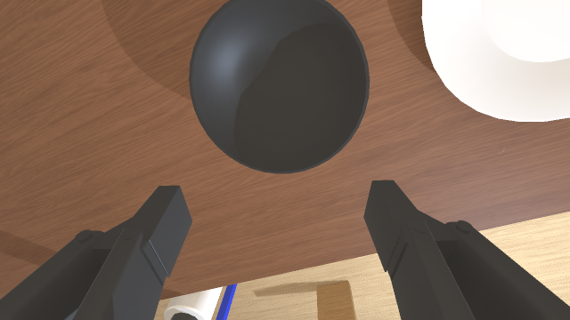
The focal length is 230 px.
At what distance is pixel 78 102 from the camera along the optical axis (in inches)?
11.44

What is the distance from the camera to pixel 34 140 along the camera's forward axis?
321 millimetres

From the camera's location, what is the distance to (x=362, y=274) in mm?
1588

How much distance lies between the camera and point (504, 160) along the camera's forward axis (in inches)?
10.87

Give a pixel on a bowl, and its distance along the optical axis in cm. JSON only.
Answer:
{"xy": [279, 83], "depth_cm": 25.5}

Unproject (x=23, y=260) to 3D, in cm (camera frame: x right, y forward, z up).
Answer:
(-50.1, 44.4, -19.4)

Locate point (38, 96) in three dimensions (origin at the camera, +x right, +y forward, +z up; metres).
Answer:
(-0.310, 0.291, 0.080)

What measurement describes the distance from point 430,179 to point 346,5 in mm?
226

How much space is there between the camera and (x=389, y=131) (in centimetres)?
27.2

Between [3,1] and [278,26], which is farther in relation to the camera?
[3,1]

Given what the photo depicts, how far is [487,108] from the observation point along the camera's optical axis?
0.235 metres

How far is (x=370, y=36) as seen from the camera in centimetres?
23.2

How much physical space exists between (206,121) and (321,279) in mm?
1700

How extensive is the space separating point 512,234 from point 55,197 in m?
1.974

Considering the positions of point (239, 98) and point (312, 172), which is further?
point (312, 172)

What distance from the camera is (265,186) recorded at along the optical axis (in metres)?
0.321

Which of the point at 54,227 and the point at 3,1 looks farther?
the point at 54,227

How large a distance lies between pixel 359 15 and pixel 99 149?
1.192 ft
